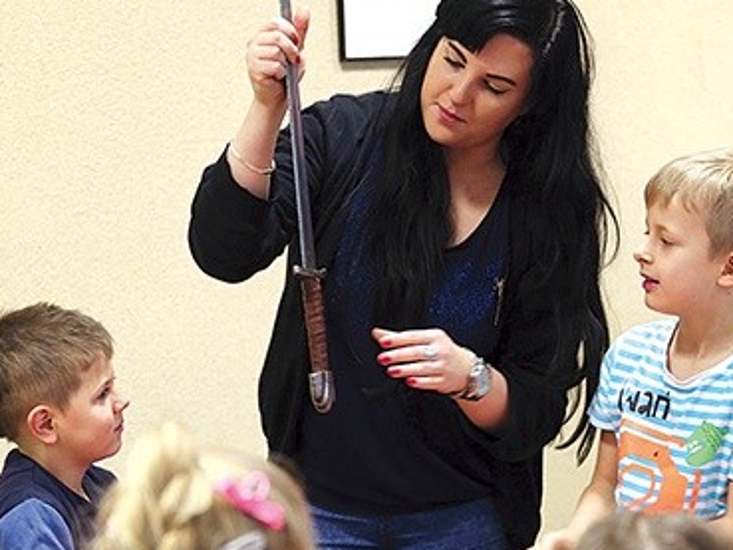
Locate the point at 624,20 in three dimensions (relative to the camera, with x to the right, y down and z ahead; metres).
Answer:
(0.67, -0.66, 4.96)

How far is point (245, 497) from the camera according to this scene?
142cm

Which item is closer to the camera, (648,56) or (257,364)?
(257,364)

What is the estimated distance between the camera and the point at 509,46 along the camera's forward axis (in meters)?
2.71

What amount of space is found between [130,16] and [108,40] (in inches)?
2.8

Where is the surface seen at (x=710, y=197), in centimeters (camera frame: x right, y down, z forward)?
(50, -11, 276)

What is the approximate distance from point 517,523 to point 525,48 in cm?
69

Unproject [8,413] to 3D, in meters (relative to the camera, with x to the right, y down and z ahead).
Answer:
(-0.50, 0.19, 2.63)

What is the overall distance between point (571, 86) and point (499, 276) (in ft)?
0.99

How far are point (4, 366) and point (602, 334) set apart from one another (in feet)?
2.86

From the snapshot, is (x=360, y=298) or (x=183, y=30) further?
(x=183, y=30)

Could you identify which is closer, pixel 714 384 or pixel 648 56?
pixel 714 384

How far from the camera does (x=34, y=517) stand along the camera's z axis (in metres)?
2.43

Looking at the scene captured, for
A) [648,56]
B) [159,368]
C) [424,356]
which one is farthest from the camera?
[648,56]

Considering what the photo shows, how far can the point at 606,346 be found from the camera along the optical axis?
283cm

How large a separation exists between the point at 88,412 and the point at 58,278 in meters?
1.09

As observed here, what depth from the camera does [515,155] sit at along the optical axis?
2846mm

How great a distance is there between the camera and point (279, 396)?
9.17 feet

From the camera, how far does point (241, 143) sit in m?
2.64

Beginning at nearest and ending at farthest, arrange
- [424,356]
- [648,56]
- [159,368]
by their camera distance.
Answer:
[424,356]
[159,368]
[648,56]

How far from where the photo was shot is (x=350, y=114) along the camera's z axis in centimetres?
286

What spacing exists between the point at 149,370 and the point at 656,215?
53.4 inches

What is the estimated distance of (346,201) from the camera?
110 inches
